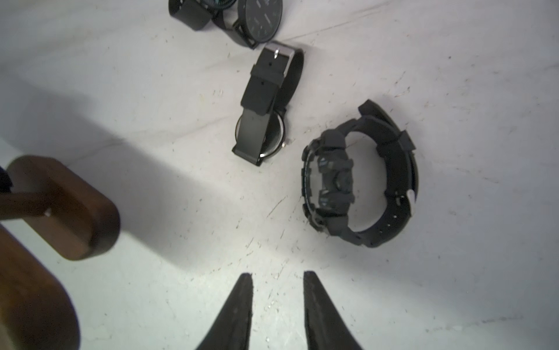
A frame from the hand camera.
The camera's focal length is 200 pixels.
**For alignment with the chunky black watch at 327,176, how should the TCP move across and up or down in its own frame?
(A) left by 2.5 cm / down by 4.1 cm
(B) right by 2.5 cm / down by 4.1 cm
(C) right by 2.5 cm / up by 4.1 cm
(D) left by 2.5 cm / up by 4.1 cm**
(C)

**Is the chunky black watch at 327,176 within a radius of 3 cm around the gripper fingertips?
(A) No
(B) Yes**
(A)

